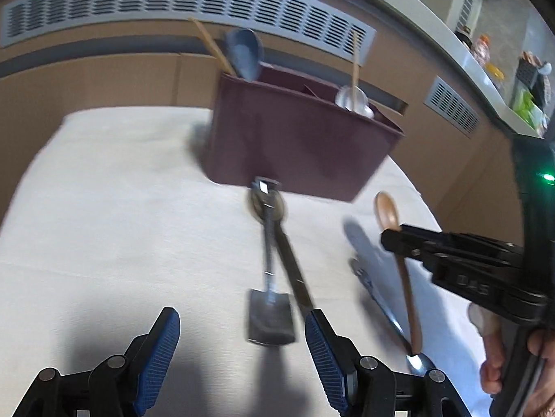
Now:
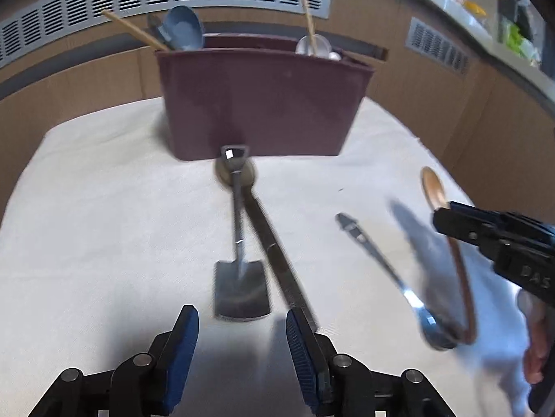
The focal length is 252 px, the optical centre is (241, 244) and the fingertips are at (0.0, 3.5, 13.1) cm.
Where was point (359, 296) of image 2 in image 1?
[364, 333]
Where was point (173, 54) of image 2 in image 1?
[243, 82]
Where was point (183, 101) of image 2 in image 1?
[232, 127]
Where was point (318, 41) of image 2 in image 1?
[358, 95]
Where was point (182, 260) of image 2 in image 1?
[215, 283]
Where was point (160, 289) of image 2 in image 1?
[193, 309]
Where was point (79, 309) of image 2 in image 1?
[104, 316]
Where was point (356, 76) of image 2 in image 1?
[388, 137]
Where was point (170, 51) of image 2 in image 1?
[236, 76]
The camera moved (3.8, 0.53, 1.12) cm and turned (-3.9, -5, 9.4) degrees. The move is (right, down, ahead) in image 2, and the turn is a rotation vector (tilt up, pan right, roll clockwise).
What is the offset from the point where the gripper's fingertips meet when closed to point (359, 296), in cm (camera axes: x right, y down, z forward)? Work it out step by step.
Match in image 1: (364, 333)
Lens distortion: too large to triangulate
Depth ≈ 14.5 cm
Right of the camera ≈ 7.5 cm
Down from the camera ≈ 3.3 cm
Offset = (right, down, depth) − fingertips = (7.5, 3.3, 14.5) − (0.0, 3.5, 13.1) = (7.5, -0.2, 1.4) cm
Would the fingertips close on that exact spot? no
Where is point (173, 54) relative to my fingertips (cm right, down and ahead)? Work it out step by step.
Match in image 1: (243, 82)
Lens distortion: too large to triangulate
Depth ≈ 13.0 cm
Right of the camera ≈ -4.6 cm
Down from the camera ≈ -12.9 cm
Offset = (right, down, depth) − fingertips = (-4.6, -12.9, 13.0) − (0.0, 3.5, 13.1) = (-4.6, -16.4, -0.1) cm
Would the fingertips close on that exact spot? no
